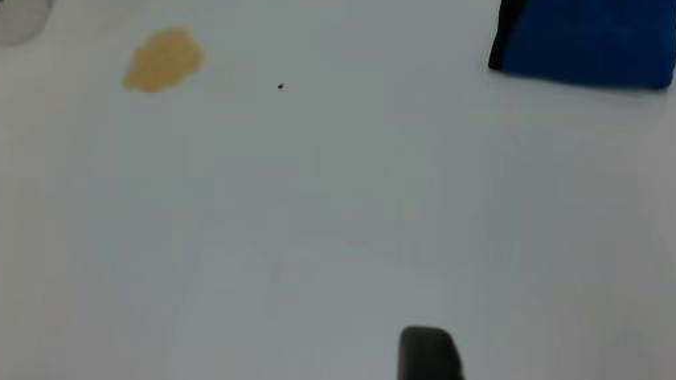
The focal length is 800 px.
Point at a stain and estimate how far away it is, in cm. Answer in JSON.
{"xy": [171, 53], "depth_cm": 60.2}
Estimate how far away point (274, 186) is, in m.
0.537
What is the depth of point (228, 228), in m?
0.529
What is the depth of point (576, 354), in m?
0.457
